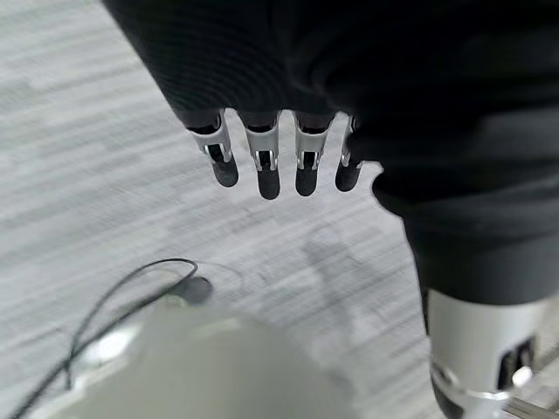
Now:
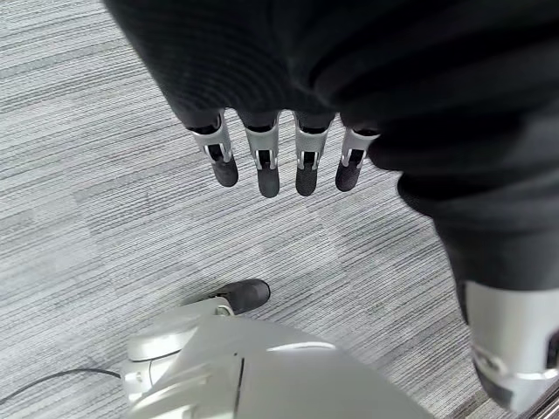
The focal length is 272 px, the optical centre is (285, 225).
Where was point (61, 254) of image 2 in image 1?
hidden
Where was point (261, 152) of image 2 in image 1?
on the gripper
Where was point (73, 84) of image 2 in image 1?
hidden
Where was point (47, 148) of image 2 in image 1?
hidden
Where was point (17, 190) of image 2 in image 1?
hidden
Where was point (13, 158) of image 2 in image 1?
hidden
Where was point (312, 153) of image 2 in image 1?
on the gripper
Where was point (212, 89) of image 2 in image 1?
on the gripper
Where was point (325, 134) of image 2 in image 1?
on the gripper
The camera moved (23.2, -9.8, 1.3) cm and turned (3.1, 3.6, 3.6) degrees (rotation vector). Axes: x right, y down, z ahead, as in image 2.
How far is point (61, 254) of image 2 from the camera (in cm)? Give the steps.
Same point in image 1: hidden, so can't triangulate
Depth by eye ~ 46.8 cm
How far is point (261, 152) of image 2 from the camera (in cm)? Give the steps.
Same point in image 1: it moves with the camera, so can't triangulate
Depth by eye ~ 15.2 cm
